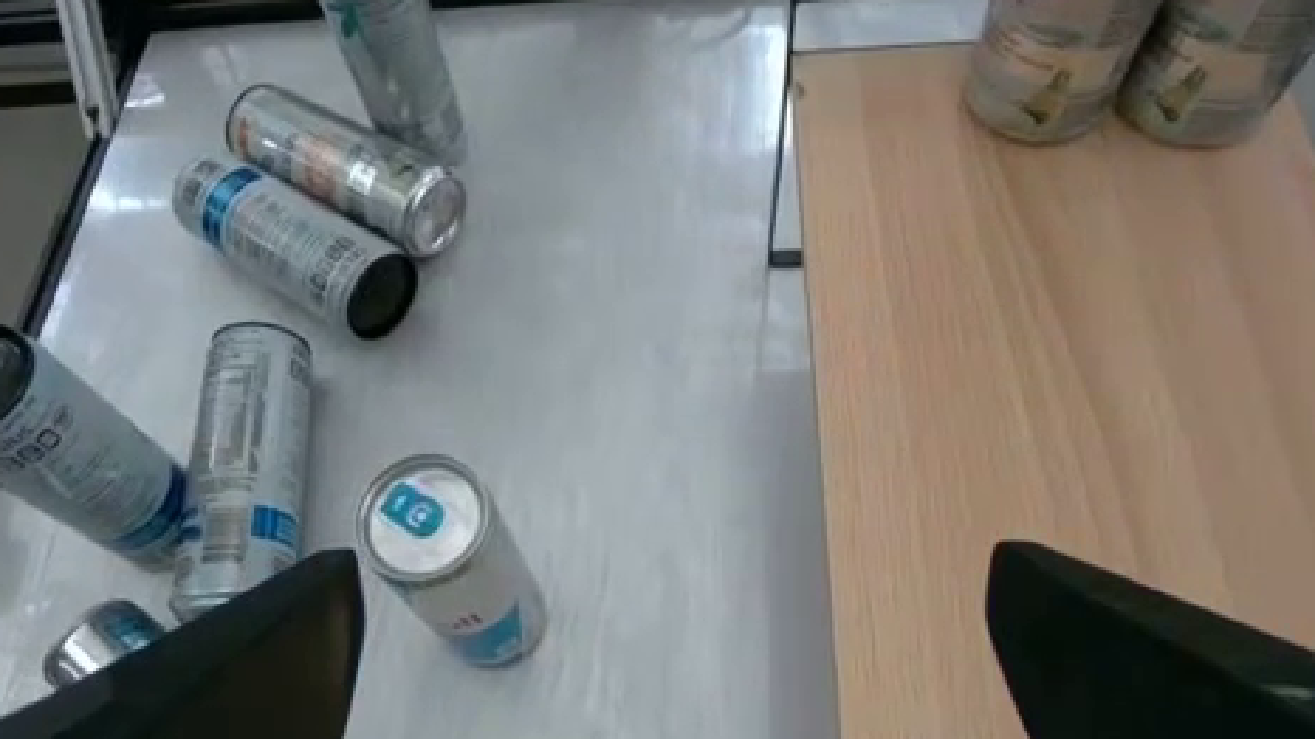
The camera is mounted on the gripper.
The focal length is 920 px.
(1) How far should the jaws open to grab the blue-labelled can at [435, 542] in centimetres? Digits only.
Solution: 4.8
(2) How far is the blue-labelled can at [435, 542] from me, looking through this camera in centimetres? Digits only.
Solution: 33.7
